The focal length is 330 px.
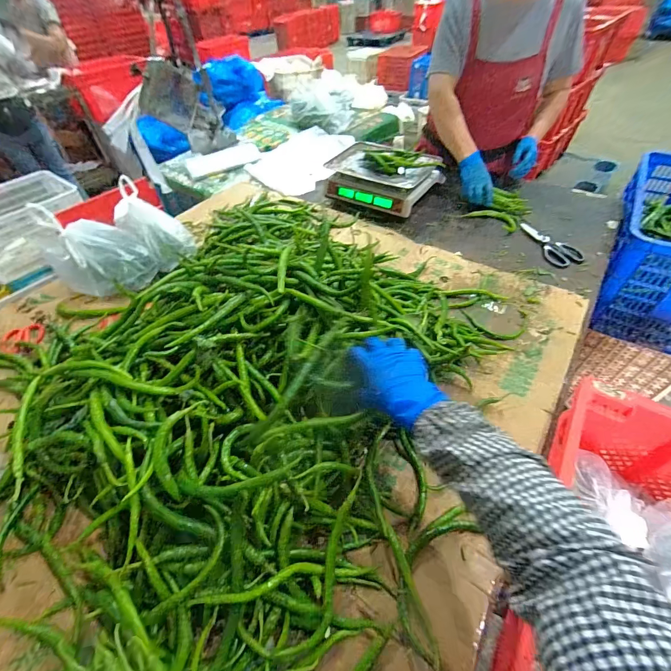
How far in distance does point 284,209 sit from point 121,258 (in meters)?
0.435

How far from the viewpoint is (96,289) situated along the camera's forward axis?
871mm

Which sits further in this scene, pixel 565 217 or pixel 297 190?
pixel 297 190

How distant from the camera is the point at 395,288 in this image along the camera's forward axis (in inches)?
28.70

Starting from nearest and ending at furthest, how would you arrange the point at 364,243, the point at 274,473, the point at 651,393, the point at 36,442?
the point at 274,473 → the point at 36,442 → the point at 364,243 → the point at 651,393

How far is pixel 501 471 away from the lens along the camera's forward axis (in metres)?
0.323

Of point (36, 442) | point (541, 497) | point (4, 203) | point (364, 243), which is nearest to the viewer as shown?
point (541, 497)

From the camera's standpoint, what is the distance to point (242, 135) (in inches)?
61.52

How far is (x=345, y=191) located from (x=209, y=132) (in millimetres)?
751

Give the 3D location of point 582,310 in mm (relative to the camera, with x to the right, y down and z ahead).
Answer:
(550, -55, 745)

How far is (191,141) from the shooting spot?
139.1 centimetres

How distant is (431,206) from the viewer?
1094 millimetres

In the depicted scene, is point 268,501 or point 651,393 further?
point 651,393

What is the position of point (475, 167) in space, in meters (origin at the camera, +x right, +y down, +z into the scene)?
(0.425, -0.510, 1.016)

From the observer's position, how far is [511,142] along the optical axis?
115.4cm

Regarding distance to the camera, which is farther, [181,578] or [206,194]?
[206,194]

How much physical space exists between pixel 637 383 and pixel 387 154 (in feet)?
4.000

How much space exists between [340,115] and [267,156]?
433 millimetres

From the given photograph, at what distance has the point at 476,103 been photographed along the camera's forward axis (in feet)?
3.691

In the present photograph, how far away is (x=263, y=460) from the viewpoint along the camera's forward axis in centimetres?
44.7

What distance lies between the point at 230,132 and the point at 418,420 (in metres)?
1.553

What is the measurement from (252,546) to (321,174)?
1.201 meters

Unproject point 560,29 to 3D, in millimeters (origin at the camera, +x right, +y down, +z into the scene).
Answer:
(645, -880, 959)
